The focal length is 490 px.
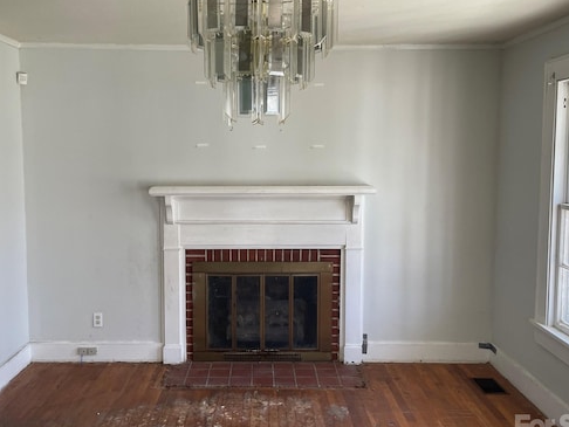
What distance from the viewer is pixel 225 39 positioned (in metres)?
1.44

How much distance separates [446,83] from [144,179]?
2352mm

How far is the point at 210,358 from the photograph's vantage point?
12.5ft

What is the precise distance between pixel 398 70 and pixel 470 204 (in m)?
1.13

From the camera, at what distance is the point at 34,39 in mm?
3380

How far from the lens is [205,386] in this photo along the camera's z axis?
3.42 m

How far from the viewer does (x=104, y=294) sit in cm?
374

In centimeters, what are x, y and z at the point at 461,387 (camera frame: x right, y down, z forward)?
(121, 120, 349)

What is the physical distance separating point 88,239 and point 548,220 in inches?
124

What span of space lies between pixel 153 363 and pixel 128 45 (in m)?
2.39

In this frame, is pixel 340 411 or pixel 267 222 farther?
pixel 267 222

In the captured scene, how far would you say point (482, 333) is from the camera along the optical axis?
3902 mm

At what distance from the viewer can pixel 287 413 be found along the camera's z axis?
10.2ft

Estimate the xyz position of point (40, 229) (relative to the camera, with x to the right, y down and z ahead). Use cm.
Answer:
(-185, 12, 367)

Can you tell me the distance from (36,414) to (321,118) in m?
2.74

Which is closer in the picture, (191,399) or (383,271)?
(191,399)

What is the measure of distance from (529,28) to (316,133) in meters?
1.52

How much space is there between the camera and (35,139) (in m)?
3.59

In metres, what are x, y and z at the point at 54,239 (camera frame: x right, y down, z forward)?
(-1.75, 0.20, 3.68)

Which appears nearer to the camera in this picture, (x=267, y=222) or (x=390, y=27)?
(x=390, y=27)

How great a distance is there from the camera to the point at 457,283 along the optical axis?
3858 millimetres
